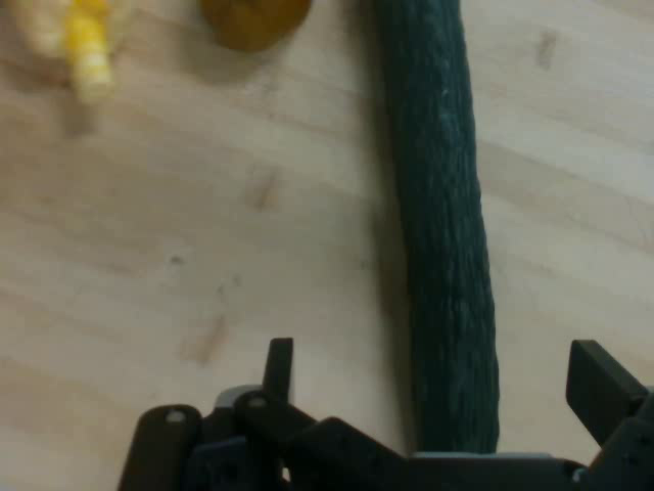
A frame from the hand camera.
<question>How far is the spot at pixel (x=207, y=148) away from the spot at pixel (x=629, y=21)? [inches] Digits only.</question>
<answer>8.8</answer>
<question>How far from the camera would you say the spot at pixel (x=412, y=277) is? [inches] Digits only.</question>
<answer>10.5</answer>
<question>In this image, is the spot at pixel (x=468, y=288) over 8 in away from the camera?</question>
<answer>Yes</answer>
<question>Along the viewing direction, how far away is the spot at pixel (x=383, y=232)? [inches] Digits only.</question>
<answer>11.2</answer>
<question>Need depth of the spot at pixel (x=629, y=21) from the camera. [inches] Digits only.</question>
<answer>12.6</answer>
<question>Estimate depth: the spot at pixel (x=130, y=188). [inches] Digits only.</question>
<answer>10.9</answer>
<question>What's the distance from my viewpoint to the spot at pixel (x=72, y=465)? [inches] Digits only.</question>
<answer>9.9</answer>
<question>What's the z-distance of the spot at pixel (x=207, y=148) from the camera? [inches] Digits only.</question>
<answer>11.1</answer>
